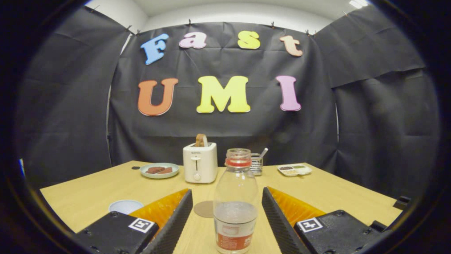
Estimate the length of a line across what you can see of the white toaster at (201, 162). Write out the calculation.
Physical size ≈ 13.1 cm
Opposite edges: (183, 164), (216, 162)
Size in the image = √((216 - 183)² + (164 - 162)²) = 33 px
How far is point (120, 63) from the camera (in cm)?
90.1
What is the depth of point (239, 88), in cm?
91.1
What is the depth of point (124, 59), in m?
0.913
